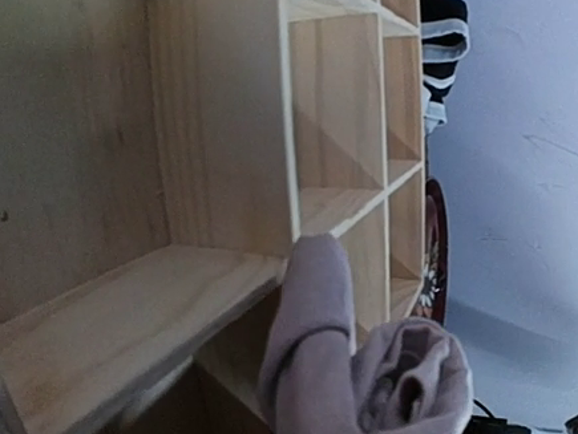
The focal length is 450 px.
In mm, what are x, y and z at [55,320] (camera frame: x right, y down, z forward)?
(-55, 24, 94)

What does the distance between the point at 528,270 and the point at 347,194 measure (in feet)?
1.84

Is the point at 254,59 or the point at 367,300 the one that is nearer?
the point at 254,59

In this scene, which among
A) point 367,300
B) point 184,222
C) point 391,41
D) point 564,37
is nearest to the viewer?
point 184,222

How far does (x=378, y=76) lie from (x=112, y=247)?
0.13 m

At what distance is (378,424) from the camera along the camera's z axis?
0.08 meters

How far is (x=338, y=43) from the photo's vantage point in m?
0.19

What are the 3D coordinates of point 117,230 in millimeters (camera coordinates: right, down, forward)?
(-50, 4, 123)

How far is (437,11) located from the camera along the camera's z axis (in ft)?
1.13

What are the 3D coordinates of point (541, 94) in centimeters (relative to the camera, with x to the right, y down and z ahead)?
(32.9, -16.2, 50.6)

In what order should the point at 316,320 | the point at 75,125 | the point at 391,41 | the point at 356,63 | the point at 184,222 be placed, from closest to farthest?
the point at 316,320 < the point at 75,125 < the point at 184,222 < the point at 356,63 < the point at 391,41

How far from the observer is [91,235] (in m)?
0.12

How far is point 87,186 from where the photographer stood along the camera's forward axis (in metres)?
0.11

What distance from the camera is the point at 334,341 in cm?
8.2

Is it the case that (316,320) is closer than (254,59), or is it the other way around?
(316,320)

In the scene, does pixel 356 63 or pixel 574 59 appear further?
pixel 574 59

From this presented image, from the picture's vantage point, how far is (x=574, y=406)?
69.1 centimetres

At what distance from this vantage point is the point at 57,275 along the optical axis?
0.10 metres

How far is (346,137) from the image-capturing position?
7.78 inches

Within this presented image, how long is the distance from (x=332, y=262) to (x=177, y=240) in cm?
6.1

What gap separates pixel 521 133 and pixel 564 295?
281 mm

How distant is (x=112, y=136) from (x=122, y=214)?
0.02 meters

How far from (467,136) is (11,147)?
0.59 metres
